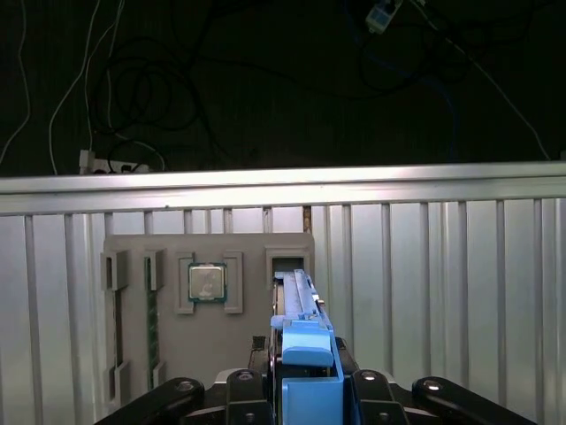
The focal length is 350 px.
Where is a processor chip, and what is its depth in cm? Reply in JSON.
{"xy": [207, 278], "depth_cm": 32.8}
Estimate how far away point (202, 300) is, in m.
0.331
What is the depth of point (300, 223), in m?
0.349
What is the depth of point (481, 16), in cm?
115.0
